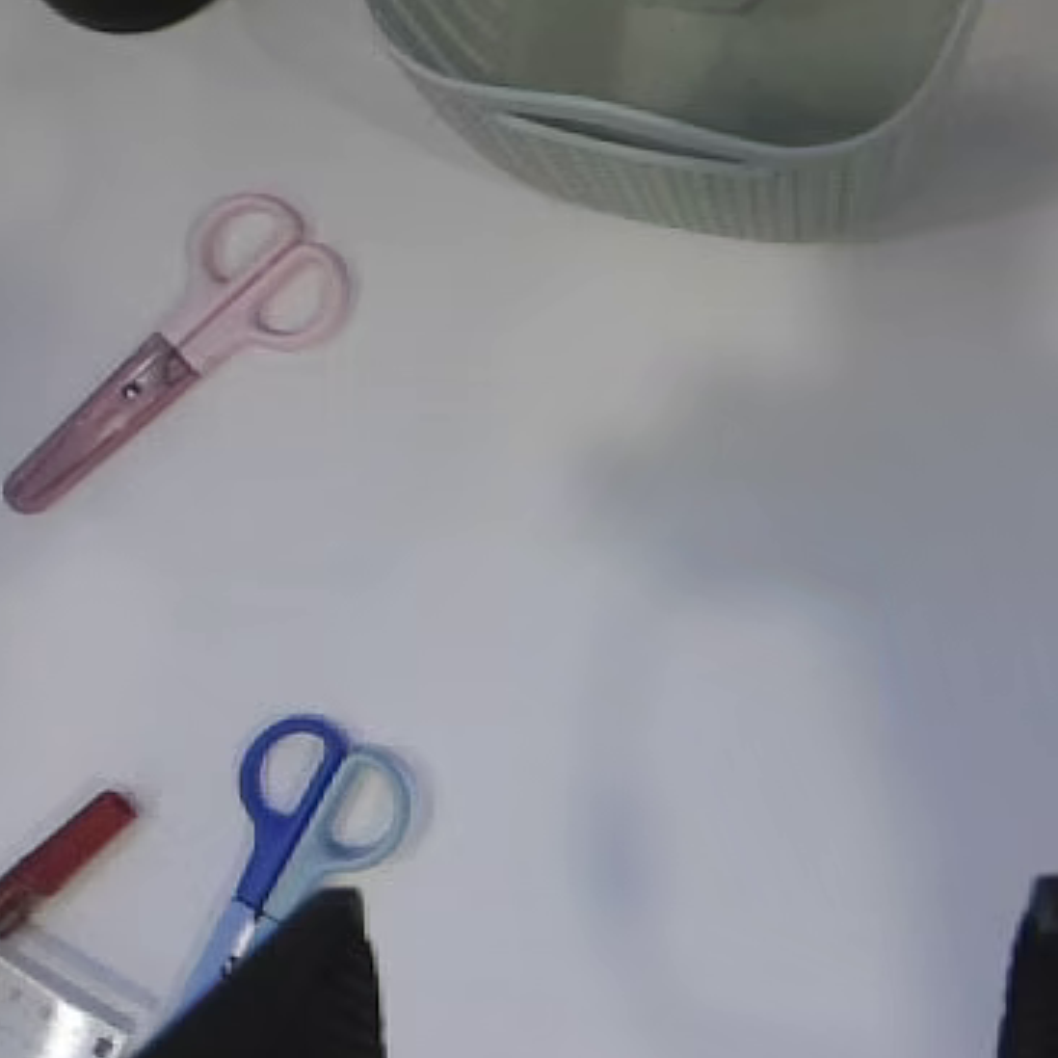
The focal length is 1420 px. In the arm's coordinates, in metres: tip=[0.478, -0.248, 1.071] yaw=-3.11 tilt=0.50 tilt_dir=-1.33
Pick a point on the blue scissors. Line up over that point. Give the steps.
Blue scissors: pixel (293, 836)
Spot straight below the gripper: (780, 776)
Gap right in the image ≈ -0.140 m
Gap up in the image ≈ -0.016 m
Image right, in the arm's axes = (cos(yaw), sin(yaw)) = (cos(-3.11), sin(-3.11)) = (-1.000, -0.032)
Image up, in the arm's axes = (-sin(yaw), cos(yaw)) = (0.032, -1.000)
Move = gap right × image right + gap up × image up = -0.140 × (-1.000, -0.032) + (-0.016) × (0.032, -1.000) = (0.139, 0.020) m
Goal = tip + move = (0.478, -0.248) + (0.139, 0.020) = (0.617, -0.228) m
Distance to move = √(0.139² + 0.020²) = 0.140 m
Already lined up (within 0.02 m)? 0.140 ≥ 0.02, so no
